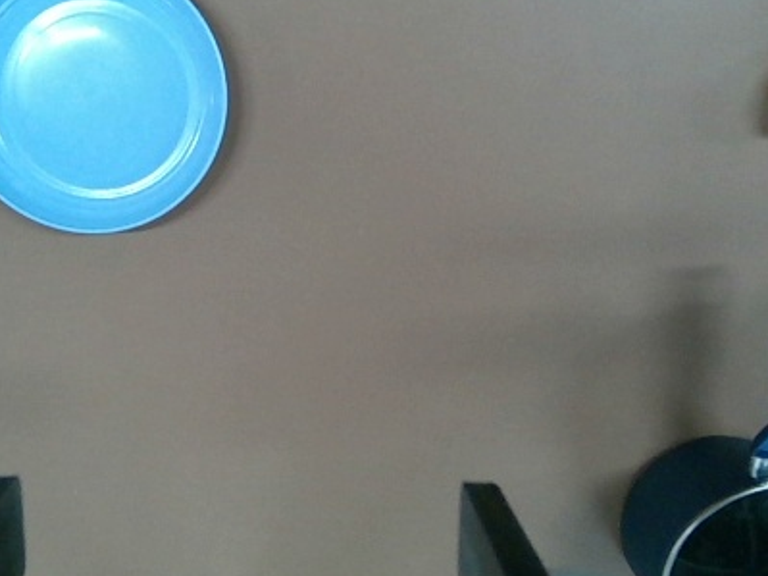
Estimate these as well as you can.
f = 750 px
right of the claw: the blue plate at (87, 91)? no
